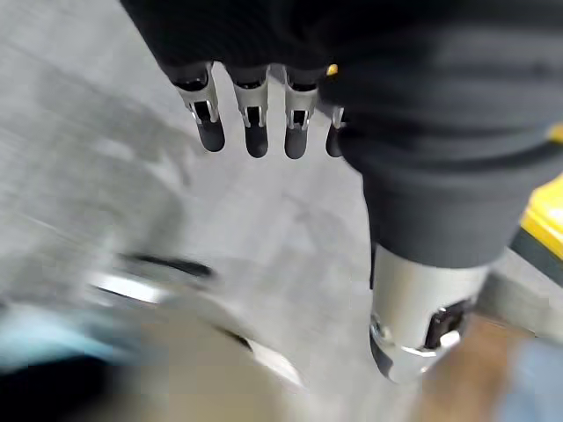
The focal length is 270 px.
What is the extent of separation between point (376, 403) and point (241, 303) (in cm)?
43.3

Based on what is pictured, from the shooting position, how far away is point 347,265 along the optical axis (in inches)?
24.98

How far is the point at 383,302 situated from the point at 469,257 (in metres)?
0.029

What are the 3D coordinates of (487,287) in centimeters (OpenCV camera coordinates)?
(60.0, 21.0, 80.3)

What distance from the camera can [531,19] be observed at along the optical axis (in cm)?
3.9

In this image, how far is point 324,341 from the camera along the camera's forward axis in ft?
1.984

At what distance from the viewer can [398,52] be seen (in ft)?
0.151

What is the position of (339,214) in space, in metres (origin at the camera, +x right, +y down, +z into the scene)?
(0.122, -0.011, 0.631)

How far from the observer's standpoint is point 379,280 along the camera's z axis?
0.265ft

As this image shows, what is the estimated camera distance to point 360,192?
0.651 metres

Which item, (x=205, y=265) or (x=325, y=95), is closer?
(x=325, y=95)

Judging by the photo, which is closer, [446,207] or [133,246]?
[446,207]

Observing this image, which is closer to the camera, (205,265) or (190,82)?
(190,82)

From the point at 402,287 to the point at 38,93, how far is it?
61.2 centimetres

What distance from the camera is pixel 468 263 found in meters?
0.065

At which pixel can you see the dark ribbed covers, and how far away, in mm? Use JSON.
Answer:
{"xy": [422, 132], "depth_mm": 51}

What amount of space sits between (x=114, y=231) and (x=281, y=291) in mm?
338

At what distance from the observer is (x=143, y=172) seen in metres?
0.492
